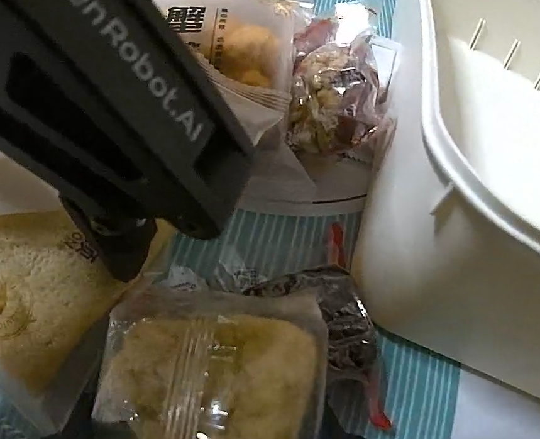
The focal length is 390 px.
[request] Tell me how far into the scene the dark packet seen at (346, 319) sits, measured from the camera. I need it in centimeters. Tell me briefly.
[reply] Estimated at 13.2 centimeters.
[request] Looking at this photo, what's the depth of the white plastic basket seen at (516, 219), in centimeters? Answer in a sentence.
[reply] It's 7.3 centimeters away.
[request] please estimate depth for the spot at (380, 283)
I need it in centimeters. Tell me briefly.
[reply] Maybe 13.1 centimeters.
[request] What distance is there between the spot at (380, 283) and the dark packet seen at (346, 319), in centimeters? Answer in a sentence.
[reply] That's roughly 1.7 centimeters.
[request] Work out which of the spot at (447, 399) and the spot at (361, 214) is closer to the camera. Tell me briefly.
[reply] Looks like the spot at (447, 399).
